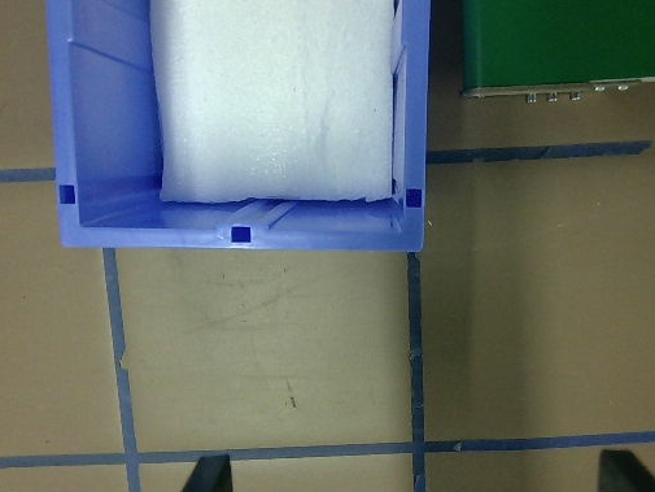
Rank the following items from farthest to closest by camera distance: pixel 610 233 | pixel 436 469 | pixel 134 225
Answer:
pixel 436 469 > pixel 610 233 > pixel 134 225

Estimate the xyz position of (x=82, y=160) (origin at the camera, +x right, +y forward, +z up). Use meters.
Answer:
(-0.134, 0.340, 0.047)

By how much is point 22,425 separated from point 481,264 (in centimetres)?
40.0

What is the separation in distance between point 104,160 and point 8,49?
0.173m

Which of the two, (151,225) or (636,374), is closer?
(151,225)

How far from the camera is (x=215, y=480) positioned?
0.437 ft

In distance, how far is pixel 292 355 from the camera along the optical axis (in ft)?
1.604

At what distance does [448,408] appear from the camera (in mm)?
488

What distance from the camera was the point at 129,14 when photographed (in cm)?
39.4

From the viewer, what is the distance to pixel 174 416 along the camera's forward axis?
0.503 metres

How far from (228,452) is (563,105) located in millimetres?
385

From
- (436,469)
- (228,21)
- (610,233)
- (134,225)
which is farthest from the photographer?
(436,469)

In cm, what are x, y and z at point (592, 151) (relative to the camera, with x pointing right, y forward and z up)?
(20.2, 45.0, 7.3)

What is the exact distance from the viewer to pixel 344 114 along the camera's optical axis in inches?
16.66

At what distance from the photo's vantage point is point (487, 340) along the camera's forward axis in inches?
18.80

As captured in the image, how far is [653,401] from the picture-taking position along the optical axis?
0.477 metres

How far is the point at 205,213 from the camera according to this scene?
0.403 m

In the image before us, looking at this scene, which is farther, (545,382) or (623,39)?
(545,382)

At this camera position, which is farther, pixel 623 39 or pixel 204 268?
pixel 204 268

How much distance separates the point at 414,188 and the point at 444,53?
0.558 ft

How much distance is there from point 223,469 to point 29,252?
409 millimetres

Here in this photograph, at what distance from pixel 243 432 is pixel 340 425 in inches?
3.19

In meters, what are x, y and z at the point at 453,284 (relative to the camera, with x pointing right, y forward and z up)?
(0.100, 0.472, -0.031)
